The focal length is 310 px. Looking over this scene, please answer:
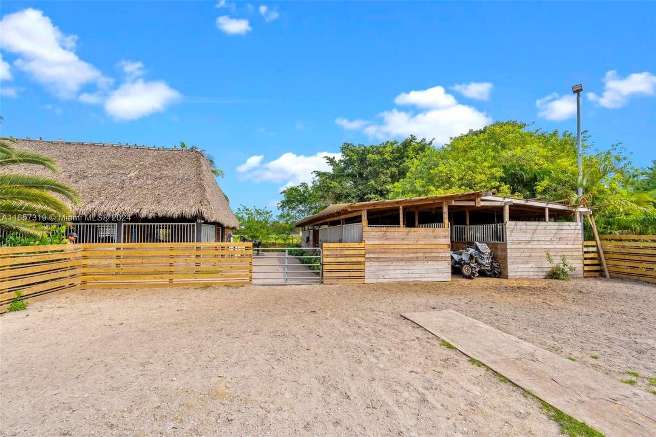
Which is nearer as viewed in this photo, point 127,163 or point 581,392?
point 581,392

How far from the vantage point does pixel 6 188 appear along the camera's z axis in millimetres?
7250

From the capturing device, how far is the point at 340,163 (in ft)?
93.0

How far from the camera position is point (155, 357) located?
13.5ft

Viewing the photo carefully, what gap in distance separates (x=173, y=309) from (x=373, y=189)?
20676 mm

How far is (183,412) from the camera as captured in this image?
113 inches

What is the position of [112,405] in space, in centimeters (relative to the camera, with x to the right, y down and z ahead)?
(-209, 181, 298)

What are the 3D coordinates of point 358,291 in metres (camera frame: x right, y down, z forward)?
(0.89, 2.14, 9.02)

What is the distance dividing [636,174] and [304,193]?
81.5 feet

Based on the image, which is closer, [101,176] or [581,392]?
[581,392]

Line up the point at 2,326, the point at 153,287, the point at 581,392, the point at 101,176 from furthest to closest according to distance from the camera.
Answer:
the point at 101,176 → the point at 153,287 → the point at 2,326 → the point at 581,392

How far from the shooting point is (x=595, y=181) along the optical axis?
13141 millimetres

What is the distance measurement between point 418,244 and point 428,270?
1014 mm

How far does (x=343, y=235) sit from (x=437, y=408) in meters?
10.8

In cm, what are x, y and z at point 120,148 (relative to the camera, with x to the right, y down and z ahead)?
(-1098, -371, 1627)

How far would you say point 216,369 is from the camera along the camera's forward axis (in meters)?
3.74

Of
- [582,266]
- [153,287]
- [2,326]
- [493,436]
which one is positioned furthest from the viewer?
[582,266]

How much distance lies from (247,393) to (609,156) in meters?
23.4

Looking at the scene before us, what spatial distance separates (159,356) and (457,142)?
28630 millimetres

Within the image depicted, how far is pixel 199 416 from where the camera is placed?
9.18 ft

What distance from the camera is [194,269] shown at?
31.5ft

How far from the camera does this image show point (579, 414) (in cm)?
279

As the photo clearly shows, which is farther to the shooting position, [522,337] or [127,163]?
[127,163]
